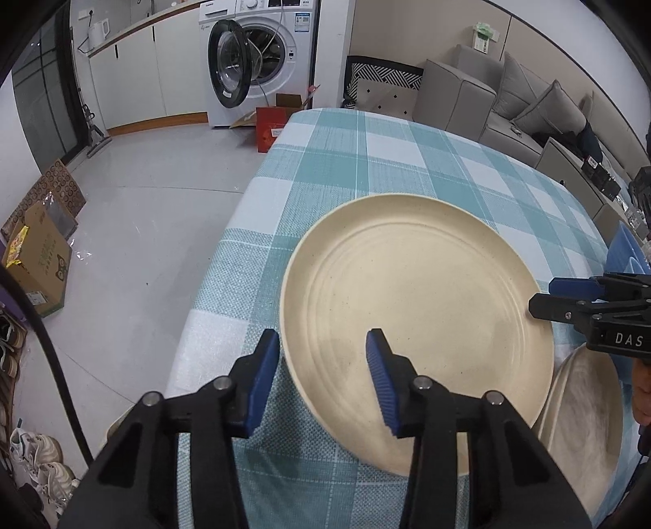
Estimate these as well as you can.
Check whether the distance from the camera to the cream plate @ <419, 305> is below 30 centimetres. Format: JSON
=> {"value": true}
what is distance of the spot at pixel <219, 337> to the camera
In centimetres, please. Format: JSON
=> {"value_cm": 13.9}
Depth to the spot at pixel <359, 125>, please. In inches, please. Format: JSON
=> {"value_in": 13.0}
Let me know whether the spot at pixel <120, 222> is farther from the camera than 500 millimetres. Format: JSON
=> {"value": true}
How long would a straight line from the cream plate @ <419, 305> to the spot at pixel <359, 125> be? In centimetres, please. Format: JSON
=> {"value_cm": 29.8}
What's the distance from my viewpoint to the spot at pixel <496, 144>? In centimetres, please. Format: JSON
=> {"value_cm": 85.9}
